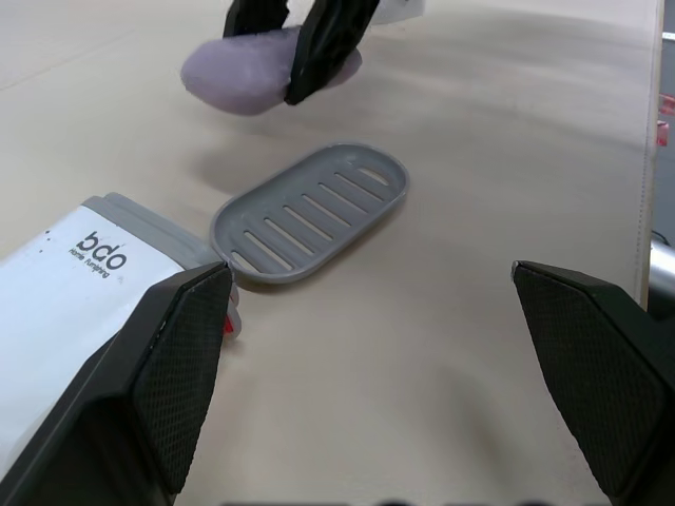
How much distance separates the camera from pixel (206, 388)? 0.081 metres
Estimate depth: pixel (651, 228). 0.172 metres
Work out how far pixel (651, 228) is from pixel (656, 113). 0.106 metres
